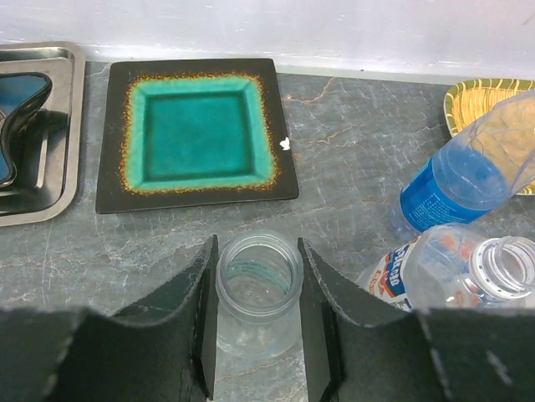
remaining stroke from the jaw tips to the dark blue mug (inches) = 9.8
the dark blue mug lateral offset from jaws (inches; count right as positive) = -10.5
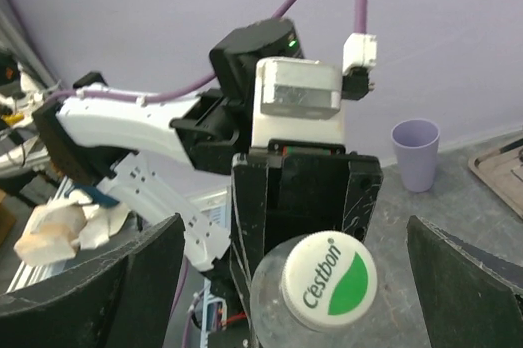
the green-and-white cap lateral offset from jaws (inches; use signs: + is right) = 0.4
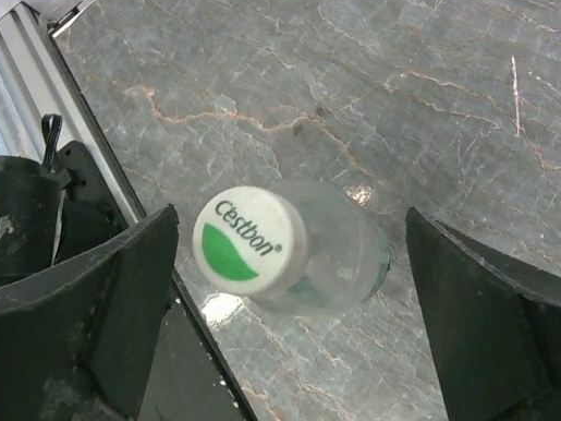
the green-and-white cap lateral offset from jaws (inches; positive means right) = -0.5
